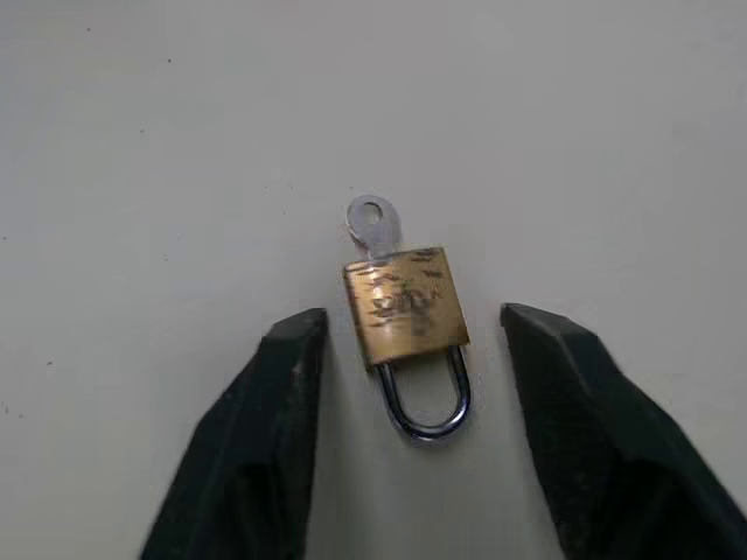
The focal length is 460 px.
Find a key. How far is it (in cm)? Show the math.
Location: (371, 225)
Endpoints: (350, 233), (398, 217)
Span in pixels = sqrt((398 - 350)^2 + (233 - 217)^2) = 51 px
Physical span ≈ 1.3 cm
Depth = focal length * physical span / span in pixels = 460 * 1.3 / 51 = 11.7 cm
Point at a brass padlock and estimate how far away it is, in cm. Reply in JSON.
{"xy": [405, 306], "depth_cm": 9.9}
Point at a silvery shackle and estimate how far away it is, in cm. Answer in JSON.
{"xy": [428, 400], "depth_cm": 10.5}
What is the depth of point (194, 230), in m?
0.111
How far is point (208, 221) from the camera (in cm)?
11.2
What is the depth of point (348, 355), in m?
0.108
